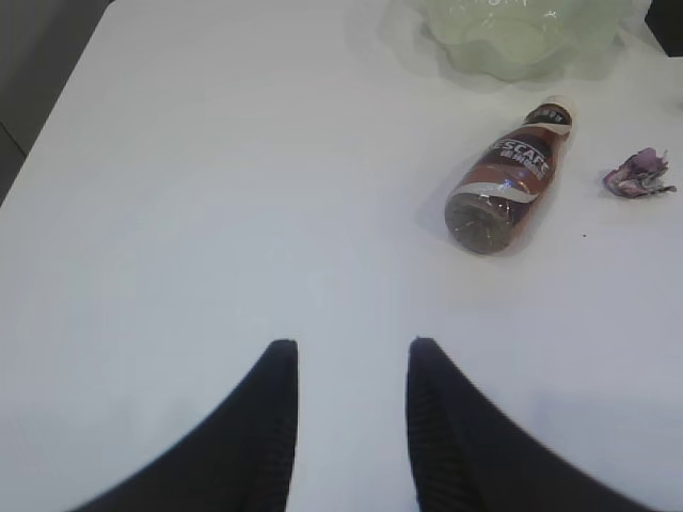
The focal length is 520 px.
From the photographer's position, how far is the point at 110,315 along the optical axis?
388 millimetres

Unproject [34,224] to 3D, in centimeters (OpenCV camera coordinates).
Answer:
(-25.7, -1.1, 44.3)

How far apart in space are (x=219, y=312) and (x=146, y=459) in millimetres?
106

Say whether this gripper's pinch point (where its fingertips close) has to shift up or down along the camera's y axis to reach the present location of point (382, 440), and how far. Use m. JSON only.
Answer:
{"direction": "down", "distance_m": 0.094}

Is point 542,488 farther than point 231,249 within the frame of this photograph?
No

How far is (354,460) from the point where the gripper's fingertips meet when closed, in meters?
0.23

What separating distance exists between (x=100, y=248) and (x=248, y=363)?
164mm

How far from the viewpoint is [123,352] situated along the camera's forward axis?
36.9 centimetres

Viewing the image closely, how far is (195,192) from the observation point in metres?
0.46

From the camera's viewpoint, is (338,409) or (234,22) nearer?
(338,409)

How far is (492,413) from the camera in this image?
8.6cm

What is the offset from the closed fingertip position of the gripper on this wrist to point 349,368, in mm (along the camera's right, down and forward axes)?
(2, 57, 235)

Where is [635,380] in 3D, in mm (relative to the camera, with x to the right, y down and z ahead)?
(190, 92, 344)

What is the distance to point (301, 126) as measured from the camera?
50.6cm

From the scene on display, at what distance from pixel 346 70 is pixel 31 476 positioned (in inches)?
17.41

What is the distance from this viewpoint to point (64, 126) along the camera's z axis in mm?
517

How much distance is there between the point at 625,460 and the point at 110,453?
0.31 metres

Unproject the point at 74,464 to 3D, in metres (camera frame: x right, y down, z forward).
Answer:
(-0.165, 0.139, 0.326)

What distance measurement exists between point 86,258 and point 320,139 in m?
0.23

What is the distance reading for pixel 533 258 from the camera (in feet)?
1.33

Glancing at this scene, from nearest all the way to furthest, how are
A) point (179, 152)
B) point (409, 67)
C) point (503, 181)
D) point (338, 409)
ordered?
1. point (338, 409)
2. point (503, 181)
3. point (179, 152)
4. point (409, 67)

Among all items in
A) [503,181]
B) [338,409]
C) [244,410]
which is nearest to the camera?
[244,410]

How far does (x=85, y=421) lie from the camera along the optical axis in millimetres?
342

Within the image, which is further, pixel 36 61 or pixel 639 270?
pixel 36 61

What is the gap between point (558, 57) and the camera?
545mm

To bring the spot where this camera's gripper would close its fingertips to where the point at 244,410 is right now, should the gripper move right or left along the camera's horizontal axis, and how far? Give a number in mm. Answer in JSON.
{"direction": "left", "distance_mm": 18}

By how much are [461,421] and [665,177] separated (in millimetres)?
451
